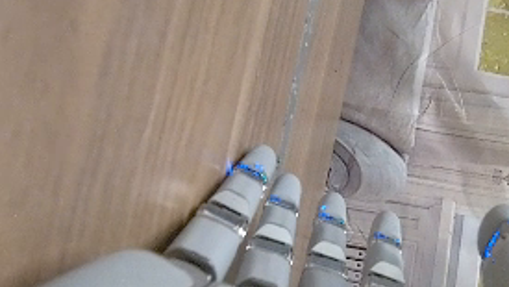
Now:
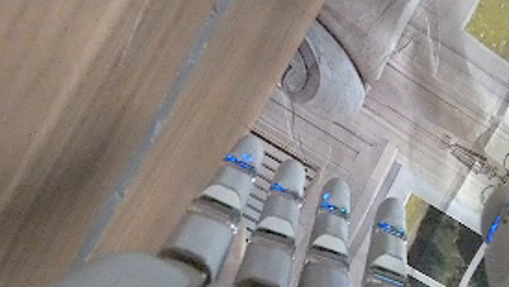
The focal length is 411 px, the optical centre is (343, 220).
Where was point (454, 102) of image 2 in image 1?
[492, 137]
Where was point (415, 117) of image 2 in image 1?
[460, 165]
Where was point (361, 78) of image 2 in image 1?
[398, 152]
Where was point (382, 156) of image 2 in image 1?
[442, 214]
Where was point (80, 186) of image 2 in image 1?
out of view
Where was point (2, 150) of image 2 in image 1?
out of view
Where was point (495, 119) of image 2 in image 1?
out of view
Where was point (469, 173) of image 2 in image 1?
out of view
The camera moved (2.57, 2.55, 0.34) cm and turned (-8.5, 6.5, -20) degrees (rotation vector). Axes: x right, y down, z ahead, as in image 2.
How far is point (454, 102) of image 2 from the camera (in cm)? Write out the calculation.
Match in image 1: (492, 137)
Lens distortion: small, but non-square pixels can throw off triangulation
Estimated depth ≈ 52.5 cm
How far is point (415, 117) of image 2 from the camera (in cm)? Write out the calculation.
Match in image 1: (460, 165)
Lens distortion: small, but non-square pixels can throw off triangulation
Estimated depth ≈ 53.6 cm
